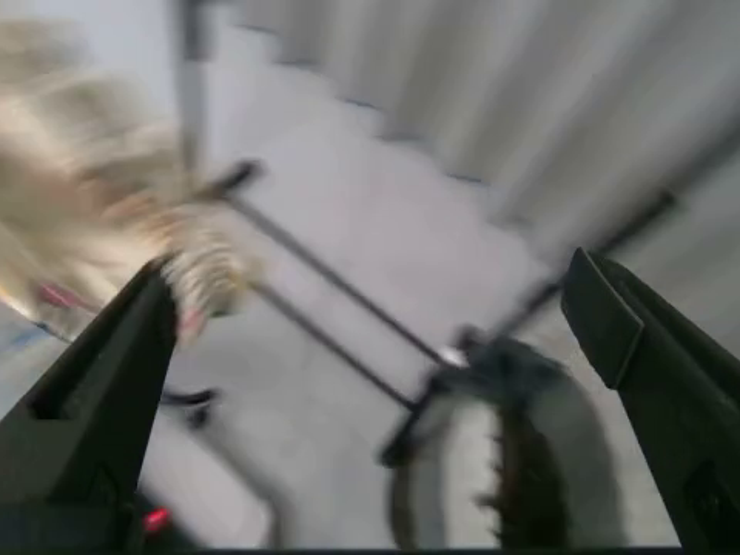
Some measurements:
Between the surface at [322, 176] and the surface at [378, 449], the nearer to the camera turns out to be the surface at [378, 449].
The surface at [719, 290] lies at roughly 4.0 ft from the camera.
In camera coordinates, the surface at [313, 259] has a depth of 4.1 ft.
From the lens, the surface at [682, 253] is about 3.9 ft away.
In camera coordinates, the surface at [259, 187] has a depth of 4.3 ft.
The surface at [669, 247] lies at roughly 3.9 ft from the camera.
